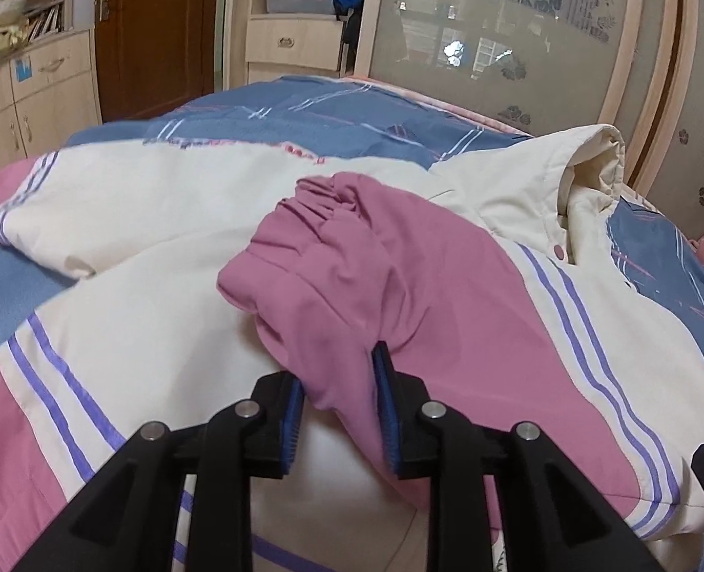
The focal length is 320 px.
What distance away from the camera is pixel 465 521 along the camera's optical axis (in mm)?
45

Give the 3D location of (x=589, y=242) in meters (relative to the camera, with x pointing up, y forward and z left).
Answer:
(0.040, 0.253, -0.245)

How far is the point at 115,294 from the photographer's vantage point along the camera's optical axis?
129 millimetres

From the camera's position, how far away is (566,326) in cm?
16.5

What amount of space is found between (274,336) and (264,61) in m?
1.291

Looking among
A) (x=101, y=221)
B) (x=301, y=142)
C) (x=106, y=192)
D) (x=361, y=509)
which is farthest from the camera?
(x=301, y=142)

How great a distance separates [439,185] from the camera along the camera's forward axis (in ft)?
0.837

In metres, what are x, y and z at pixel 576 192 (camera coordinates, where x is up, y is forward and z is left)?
(0.119, 0.328, -0.300)

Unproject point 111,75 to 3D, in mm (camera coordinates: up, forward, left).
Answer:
(1072, 985, 1232)

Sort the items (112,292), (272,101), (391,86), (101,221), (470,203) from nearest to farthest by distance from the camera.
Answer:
1. (112,292)
2. (101,221)
3. (470,203)
4. (272,101)
5. (391,86)

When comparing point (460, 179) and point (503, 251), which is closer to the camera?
point (503, 251)

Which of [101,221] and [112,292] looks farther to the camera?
[101,221]

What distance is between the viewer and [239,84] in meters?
1.059

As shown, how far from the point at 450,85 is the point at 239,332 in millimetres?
949

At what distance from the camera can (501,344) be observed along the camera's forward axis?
0.144m

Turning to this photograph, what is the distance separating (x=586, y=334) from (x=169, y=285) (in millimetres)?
248

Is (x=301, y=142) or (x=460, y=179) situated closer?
(x=460, y=179)

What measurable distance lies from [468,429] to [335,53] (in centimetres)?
115.7

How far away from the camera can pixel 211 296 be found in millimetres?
145

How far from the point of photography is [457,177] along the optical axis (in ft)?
0.875

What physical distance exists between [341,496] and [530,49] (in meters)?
1.019

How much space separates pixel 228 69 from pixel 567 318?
135.6 centimetres

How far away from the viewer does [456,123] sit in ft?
1.830
